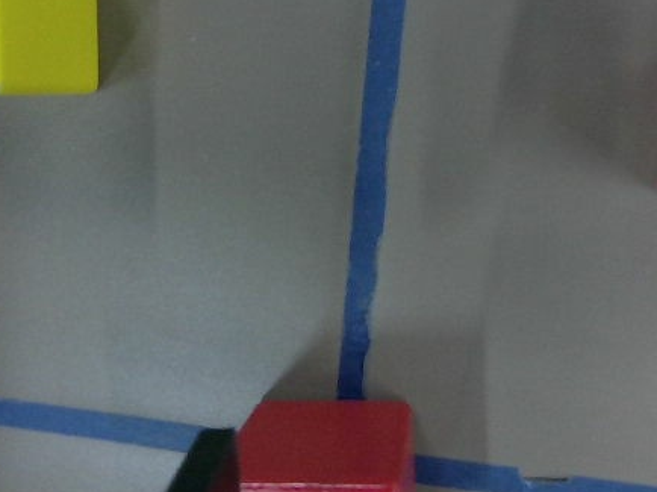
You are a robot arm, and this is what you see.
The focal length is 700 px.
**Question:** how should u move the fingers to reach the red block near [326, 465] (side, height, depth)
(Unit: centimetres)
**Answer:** 3.0 to the left, 1.9 down and 2.3 forward

